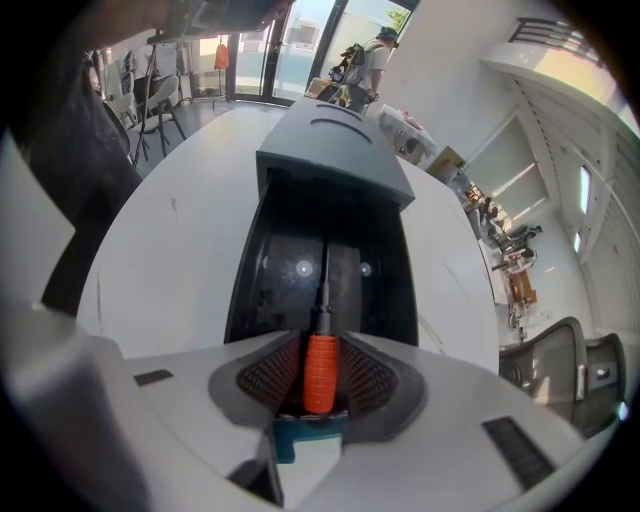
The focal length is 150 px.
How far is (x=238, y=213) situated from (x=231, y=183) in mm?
57

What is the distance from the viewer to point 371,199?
149mm

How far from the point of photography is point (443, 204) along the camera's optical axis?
312 mm

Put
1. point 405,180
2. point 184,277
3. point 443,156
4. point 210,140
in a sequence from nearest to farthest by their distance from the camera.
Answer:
point 184,277
point 405,180
point 210,140
point 443,156

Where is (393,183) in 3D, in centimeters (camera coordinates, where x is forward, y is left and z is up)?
(13.9, -7.4, 7.6)

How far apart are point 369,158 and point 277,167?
0.334 feet

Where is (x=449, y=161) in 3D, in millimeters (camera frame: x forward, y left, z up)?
(2244, -2626, 1976)

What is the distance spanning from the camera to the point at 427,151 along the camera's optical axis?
1.141 metres

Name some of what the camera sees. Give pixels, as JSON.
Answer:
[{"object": "screwdriver", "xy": [320, 370]}]

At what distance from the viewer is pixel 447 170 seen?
89.36 inches

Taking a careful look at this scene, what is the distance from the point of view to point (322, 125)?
158 millimetres

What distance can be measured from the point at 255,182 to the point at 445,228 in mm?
371

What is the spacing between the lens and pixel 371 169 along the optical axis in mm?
138

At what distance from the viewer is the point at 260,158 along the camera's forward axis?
0.371 feet

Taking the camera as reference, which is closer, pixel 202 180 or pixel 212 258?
pixel 212 258

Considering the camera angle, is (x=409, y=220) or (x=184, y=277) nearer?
(x=184, y=277)

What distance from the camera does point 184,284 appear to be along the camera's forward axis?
117 mm

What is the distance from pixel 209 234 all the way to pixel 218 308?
3.24 inches
